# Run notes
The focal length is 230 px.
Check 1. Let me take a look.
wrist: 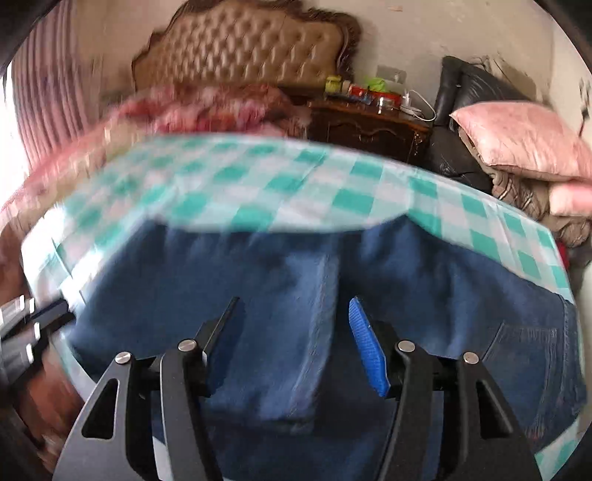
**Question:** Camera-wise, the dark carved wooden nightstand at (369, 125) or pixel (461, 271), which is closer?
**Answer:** pixel (461, 271)

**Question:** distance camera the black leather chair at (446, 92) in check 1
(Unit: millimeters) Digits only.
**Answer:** 762

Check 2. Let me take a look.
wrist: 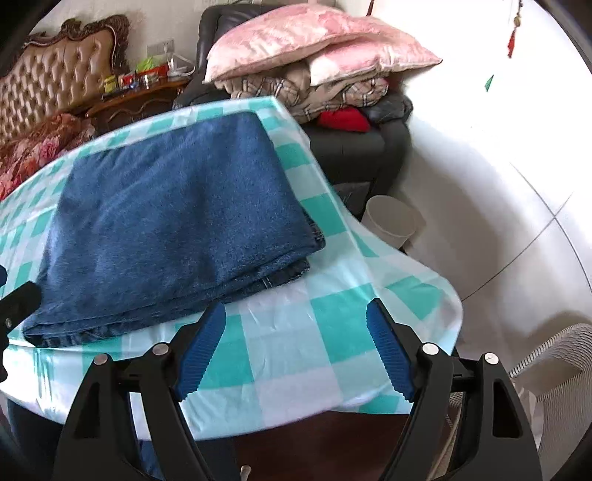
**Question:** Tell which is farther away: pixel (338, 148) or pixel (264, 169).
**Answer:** pixel (338, 148)

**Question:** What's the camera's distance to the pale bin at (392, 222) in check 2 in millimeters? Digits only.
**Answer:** 934

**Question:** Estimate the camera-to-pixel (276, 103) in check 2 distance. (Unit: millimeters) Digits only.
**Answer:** 433

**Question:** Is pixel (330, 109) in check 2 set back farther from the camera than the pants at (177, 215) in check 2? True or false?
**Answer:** True

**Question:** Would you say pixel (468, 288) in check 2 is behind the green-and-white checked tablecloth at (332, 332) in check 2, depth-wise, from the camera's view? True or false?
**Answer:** True

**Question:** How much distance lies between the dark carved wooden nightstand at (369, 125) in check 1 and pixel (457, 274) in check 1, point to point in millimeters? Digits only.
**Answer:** 920

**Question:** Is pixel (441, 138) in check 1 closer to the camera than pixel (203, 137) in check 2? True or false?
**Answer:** False

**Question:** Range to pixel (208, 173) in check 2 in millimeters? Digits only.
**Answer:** 213

